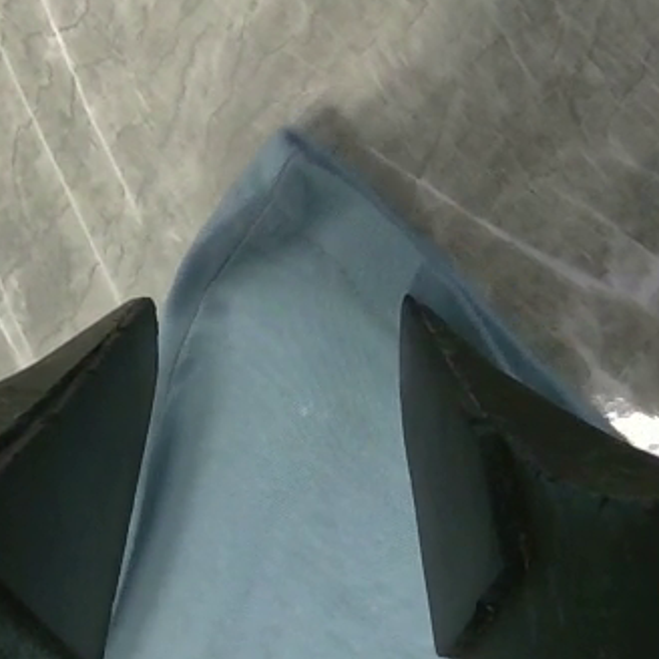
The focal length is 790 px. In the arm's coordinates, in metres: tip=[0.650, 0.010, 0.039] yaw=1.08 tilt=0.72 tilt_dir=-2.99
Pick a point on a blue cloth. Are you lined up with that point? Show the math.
Blue cloth: pixel (272, 577)
Spot straight below the gripper: (303, 297)
Offset right in the picture ≈ -0.007 m
Offset up in the picture ≈ -0.072 m
Picture right, in the arm's axes = (cos(yaw), sin(yaw)) = (cos(1.08), sin(1.08)) = (0.471, 0.882)
Picture up, in the arm's axes = (-sin(yaw), cos(yaw)) = (-0.882, 0.471)
Move = offset right × picture right + offset up × picture up = -0.007 × (0.471, 0.882) + (-0.072) × (-0.882, 0.471) = (0.060, -0.040) m
Target = tip + move = (0.650, 0.010) + (0.060, -0.040) = (0.710, -0.030) m
Length of the move = √(0.060² + (-0.040)²) = 0.072 m
Lined up (within 0.02 m)? 0.072 ≥ 0.02, so no
